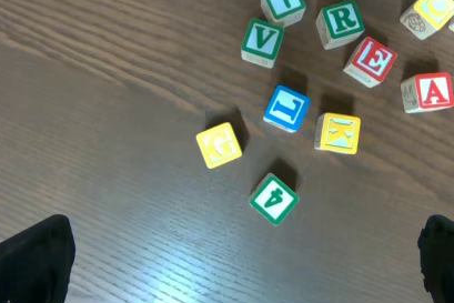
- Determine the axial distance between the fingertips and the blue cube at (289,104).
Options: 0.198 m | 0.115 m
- 0.198 m
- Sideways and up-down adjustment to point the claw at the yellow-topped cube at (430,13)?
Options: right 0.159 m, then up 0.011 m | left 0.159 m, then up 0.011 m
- right 0.159 m, then up 0.011 m
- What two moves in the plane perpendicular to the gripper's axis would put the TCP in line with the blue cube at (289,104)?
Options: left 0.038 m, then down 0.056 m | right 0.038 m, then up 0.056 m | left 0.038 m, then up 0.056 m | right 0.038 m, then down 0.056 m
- right 0.038 m, then down 0.056 m
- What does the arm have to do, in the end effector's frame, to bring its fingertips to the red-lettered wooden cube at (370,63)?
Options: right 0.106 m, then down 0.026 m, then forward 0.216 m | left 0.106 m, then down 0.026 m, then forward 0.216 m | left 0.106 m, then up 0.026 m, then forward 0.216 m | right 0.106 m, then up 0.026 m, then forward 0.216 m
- right 0.106 m, then down 0.026 m, then forward 0.216 m
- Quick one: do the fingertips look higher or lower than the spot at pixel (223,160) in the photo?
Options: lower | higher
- lower
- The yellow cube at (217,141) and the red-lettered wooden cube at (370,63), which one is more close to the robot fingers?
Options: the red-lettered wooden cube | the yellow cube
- the yellow cube
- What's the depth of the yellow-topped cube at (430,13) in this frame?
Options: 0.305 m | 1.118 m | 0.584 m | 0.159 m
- 0.305 m
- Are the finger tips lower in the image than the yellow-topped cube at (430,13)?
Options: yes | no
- yes
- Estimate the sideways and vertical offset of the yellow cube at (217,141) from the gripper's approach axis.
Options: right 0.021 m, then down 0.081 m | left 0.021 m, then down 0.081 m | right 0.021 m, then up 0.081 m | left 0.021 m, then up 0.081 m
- left 0.021 m, then down 0.081 m
